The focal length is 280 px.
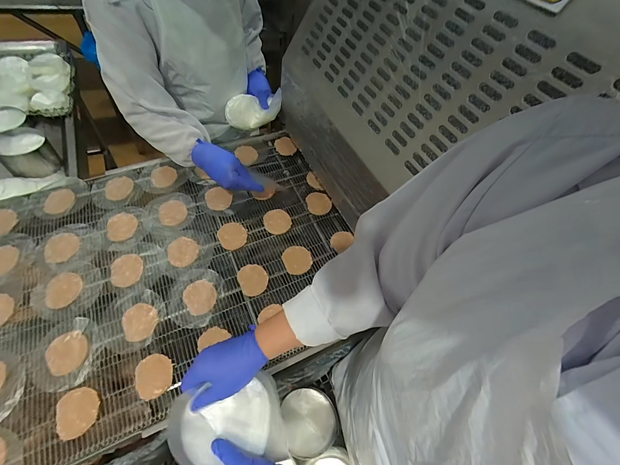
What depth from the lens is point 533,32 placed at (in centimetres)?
36.3

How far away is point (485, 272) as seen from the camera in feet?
0.62

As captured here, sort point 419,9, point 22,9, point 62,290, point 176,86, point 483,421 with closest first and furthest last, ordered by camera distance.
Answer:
point 483,421, point 419,9, point 62,290, point 176,86, point 22,9

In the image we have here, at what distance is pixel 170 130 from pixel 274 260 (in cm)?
38.6

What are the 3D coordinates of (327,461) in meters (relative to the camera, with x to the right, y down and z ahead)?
(0.040, 0.523, 0.642)

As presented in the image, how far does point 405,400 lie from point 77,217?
30.97 inches

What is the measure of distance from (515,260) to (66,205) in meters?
0.87

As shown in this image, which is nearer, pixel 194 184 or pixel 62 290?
pixel 62 290

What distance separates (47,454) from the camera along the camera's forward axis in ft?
1.45

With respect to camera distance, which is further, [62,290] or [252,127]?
[252,127]

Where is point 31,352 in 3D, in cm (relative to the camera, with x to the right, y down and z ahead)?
(-50.3, 21.6, 50.9)

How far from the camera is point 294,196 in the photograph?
0.76 meters

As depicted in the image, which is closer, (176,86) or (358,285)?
(358,285)

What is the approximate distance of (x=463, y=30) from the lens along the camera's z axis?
42.1 centimetres

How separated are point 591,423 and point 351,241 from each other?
556mm

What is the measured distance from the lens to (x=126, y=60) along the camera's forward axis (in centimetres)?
58.8

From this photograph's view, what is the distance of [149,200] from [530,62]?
2.568ft

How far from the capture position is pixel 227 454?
0.37 meters

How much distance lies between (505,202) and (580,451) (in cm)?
13.3

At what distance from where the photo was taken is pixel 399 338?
0.812ft

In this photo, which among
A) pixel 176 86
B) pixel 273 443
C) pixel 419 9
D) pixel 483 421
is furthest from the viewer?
pixel 176 86

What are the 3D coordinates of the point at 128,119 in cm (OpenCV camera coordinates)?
(-41.5, -25.9, 64.4)

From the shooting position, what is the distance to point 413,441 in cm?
19.7
